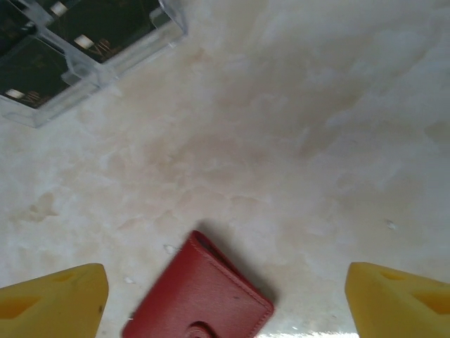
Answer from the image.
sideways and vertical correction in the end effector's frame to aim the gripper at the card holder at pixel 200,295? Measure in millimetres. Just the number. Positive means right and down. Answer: [-17, 85]
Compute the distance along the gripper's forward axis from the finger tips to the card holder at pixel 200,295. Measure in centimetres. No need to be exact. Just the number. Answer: 6
